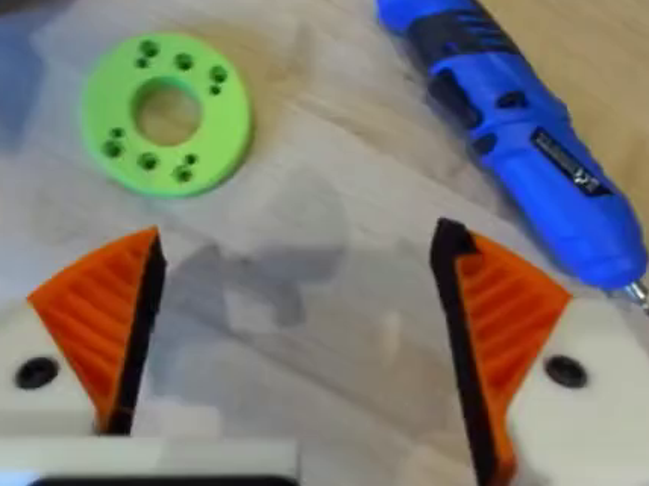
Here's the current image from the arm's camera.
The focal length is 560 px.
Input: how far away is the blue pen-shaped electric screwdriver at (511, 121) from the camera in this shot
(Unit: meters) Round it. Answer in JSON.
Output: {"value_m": 0.30}
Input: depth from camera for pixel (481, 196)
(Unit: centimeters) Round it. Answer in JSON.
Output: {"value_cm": 34}
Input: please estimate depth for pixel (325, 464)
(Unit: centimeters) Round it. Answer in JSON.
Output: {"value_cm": 32}
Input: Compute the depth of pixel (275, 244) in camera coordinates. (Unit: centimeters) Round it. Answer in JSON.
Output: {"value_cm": 33}
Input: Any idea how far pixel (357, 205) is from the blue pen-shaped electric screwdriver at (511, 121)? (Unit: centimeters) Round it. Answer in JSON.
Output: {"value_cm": 10}
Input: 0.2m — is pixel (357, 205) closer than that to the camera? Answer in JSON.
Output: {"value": false}
